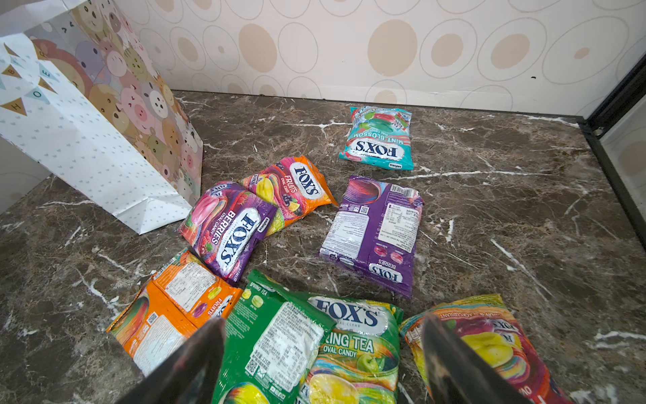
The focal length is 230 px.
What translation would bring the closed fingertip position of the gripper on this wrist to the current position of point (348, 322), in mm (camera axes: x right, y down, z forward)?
(29, 79, 161)

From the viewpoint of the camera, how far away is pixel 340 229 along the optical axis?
339mm

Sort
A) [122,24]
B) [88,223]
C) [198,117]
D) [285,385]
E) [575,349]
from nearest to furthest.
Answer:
1. [285,385]
2. [575,349]
3. [122,24]
4. [88,223]
5. [198,117]

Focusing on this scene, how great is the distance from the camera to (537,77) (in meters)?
0.452

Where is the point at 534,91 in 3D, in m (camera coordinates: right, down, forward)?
(0.441, -0.212, 0.470)

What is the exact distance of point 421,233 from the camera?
1.128 ft

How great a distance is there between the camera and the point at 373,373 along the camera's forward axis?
9.05 inches

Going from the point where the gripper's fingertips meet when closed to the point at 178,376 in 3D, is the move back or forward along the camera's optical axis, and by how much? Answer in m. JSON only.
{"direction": "back", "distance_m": 0.027}

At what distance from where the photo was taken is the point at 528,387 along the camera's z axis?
0.652ft

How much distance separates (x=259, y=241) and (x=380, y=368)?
233 mm

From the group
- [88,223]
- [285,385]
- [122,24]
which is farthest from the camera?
[88,223]

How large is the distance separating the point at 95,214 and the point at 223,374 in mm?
429

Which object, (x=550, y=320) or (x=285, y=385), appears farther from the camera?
(x=550, y=320)

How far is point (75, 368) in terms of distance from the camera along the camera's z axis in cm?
29.2

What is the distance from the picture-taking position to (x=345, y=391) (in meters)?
0.223

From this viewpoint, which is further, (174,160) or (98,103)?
(174,160)

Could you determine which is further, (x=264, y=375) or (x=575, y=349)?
(x=575, y=349)

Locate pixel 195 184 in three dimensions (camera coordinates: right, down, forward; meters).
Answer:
(-0.246, -0.028, 0.436)

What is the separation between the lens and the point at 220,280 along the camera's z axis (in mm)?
313

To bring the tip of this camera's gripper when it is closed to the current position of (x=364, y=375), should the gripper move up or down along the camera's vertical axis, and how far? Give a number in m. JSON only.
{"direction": "down", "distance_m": 0.116}

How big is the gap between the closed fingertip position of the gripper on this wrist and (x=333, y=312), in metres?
0.187

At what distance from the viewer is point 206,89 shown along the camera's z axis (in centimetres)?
72.3

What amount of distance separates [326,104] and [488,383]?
0.579 metres

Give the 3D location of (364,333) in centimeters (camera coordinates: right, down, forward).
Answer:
(4.5, 13.7, 24.8)

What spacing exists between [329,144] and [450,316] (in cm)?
35.2

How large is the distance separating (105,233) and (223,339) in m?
0.474

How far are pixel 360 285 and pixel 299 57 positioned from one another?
52.5cm
